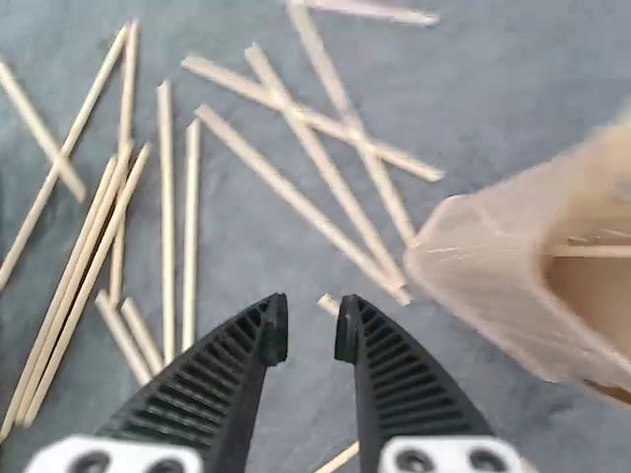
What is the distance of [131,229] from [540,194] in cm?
24.4

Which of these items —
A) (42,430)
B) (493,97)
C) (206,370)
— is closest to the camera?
(206,370)

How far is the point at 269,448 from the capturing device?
29.4cm

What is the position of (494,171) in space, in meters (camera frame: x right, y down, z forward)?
(0.122, -0.047, 0.321)

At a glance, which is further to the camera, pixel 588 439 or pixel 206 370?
pixel 588 439

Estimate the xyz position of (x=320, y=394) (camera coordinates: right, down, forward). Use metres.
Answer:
(-0.003, 0.106, 0.299)

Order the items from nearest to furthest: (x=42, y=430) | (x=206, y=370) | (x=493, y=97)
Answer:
(x=206, y=370)
(x=42, y=430)
(x=493, y=97)

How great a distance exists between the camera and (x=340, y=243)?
1.000 feet

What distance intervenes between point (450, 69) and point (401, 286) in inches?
6.38

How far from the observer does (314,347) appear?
300 mm

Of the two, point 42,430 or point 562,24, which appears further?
point 562,24

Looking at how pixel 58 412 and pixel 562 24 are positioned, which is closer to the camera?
pixel 58 412

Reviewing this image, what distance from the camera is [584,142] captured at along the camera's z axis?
1.081 ft

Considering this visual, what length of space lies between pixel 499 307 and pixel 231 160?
19.3cm

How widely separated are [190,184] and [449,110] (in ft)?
0.623

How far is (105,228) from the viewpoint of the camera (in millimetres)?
290

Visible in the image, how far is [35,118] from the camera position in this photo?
29.0cm

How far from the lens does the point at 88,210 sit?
11.54 inches

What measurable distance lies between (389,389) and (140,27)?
311mm

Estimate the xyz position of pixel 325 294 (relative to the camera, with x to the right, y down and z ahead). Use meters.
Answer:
(0.000, 0.039, 0.303)

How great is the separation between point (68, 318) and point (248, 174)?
14.7 cm

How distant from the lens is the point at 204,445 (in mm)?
80

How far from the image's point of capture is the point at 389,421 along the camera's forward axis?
8.5 centimetres
